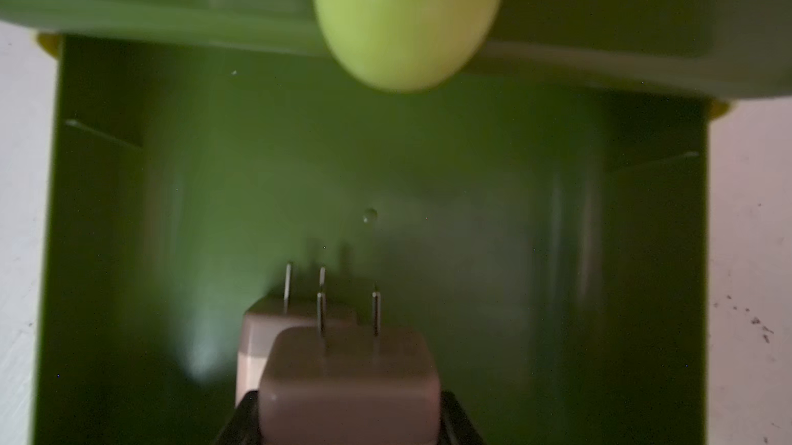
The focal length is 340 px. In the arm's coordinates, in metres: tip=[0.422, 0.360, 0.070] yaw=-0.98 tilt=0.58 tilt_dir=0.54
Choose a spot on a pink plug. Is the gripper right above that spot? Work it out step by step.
Pink plug: at (348, 372)
Going straight down, the gripper lands at: (359, 412)
Offset right in the picture ≈ -0.003 m
Offset up in the picture ≈ 0.017 m
Picture right, in the arm's axes = (cos(yaw), sin(yaw)) = (cos(-0.98), sin(-0.98)) = (0.557, -0.830)
Picture up, in the arm's axes = (-sin(yaw), cos(yaw)) = (0.830, 0.557)
Move = offset right * picture right + offset up * picture up = -0.003 * (0.557, -0.830) + 0.017 * (0.830, 0.557) = (0.012, 0.012) m
Target = tip + move = (0.422, 0.360) + (0.012, 0.012) = (0.434, 0.372) m
Distance to move = sqrt(0.012^2 + 0.012^2) = 0.017 m
Lined up (within 0.02 m)? 0.017 < 0.02, so yes
